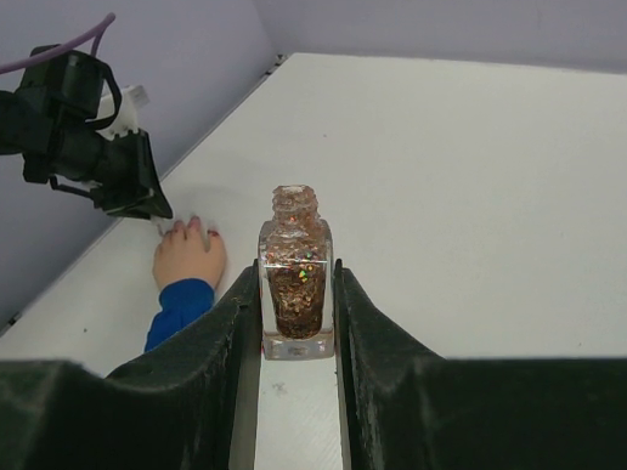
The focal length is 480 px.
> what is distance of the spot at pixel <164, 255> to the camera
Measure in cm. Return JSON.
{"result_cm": 58.4}
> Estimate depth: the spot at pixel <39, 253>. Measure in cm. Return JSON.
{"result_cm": 71.4}
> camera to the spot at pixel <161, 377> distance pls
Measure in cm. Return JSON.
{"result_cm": 7.3}
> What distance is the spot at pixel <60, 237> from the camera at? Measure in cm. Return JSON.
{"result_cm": 73.1}
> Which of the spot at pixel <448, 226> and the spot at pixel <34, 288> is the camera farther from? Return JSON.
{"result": "spot at pixel <34, 288>"}
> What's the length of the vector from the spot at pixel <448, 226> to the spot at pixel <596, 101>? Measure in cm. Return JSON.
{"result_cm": 25.4}
